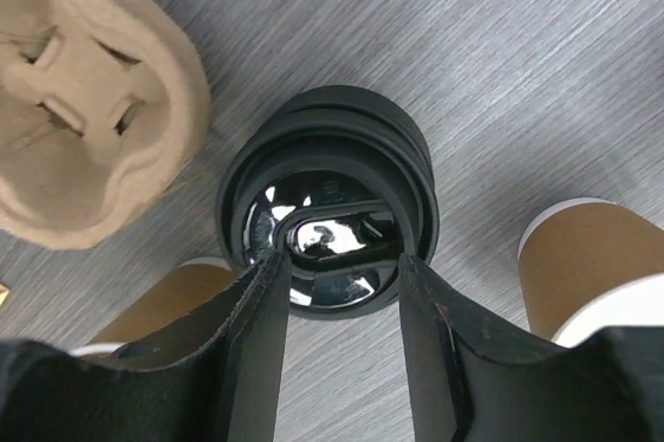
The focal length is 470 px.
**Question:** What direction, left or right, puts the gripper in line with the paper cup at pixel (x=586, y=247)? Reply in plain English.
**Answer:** It's right for the paper cup at pixel (x=586, y=247).

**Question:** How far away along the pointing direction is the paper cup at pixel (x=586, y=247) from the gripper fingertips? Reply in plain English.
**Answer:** 0.8 in ahead.

